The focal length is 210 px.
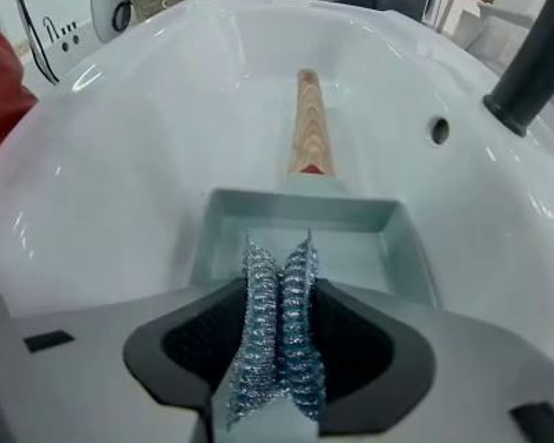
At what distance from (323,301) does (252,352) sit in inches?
1.52

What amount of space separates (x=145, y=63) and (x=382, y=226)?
24.8 centimetres

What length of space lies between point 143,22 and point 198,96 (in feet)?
0.386

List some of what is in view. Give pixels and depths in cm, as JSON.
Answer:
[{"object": "pan", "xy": [311, 229], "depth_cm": 17.2}, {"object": "scrubber", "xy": [268, 333], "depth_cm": 9.2}]

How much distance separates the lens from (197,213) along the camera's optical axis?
16.7 cm

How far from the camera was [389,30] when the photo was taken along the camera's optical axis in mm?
168

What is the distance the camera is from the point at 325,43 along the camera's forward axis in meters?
0.220

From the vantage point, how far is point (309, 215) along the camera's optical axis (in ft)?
0.548

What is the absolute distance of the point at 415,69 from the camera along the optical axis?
0.425 ft

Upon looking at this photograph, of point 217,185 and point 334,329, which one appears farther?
point 217,185

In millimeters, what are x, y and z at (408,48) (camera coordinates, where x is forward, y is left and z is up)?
(140, -135, 170)

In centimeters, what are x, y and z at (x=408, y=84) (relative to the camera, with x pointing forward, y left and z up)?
(14.0, -12.0, 12.0)

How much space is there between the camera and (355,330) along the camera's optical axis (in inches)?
2.85

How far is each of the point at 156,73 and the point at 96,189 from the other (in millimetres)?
112

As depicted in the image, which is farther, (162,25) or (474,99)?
(162,25)

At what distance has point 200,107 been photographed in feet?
0.641

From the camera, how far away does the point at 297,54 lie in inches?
9.21
